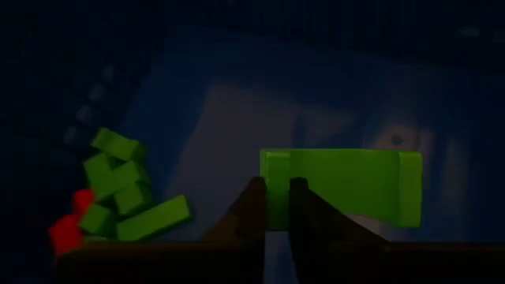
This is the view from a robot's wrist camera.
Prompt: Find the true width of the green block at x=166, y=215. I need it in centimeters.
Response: 2.8 cm, roughly.

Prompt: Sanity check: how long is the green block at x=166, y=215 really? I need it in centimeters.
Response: It comes to about 8.6 cm.

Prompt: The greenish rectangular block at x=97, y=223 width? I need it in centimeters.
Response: I'd say 3.6 cm.

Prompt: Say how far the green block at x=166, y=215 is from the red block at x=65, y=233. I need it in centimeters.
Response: Around 12.1 cm.

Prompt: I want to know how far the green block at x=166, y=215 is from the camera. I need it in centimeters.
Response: Around 29.1 cm.

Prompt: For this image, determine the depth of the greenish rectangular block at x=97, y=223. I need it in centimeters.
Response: It's about 28.4 cm away.

